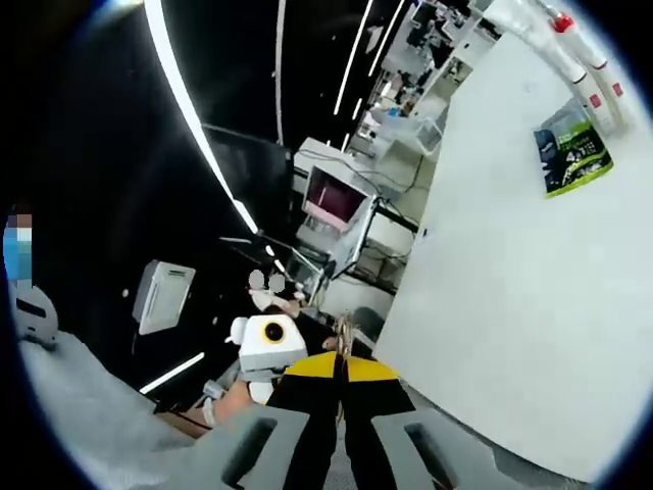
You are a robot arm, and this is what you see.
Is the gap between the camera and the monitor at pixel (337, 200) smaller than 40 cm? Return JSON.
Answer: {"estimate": false}
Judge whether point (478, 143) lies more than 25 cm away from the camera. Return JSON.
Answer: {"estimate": true}
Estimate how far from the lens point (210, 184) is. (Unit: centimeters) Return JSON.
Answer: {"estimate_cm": 239.5}
